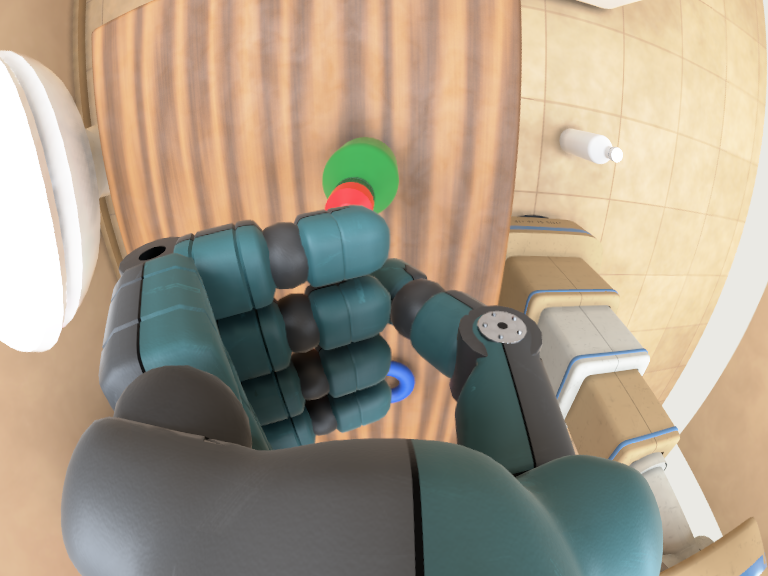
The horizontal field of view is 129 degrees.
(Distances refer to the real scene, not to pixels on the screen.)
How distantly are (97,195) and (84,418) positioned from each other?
1317mm

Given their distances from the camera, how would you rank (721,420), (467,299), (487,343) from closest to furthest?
(487,343) → (467,299) → (721,420)

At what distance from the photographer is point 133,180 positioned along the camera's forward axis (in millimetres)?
387

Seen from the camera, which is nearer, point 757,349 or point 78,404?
point 78,404

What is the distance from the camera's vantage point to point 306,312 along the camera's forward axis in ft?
0.383

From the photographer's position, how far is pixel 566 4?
806mm

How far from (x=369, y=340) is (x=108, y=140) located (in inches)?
20.20

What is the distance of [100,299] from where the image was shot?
4.045ft

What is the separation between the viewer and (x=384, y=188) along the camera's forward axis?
0.293 m

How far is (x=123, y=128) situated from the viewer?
0.346 meters

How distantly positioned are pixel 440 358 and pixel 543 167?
127.0 centimetres

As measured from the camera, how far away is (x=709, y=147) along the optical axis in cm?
99.8

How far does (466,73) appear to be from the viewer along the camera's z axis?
1.075 ft

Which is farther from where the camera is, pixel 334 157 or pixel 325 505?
pixel 334 157

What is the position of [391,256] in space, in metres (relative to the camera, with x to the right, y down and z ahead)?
(0.010, -0.042, 0.447)

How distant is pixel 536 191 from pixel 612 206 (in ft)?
1.274

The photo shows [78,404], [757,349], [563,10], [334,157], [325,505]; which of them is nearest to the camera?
[325,505]

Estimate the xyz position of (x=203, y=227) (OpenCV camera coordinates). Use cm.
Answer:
(-25.4, -8.5, 42.7)

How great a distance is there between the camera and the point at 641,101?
0.959 metres

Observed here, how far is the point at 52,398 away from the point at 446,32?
171.2 cm

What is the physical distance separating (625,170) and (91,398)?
257.7 cm

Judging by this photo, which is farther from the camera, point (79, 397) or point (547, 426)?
point (79, 397)

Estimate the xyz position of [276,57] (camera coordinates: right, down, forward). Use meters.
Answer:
(-0.125, -0.268, 0.318)
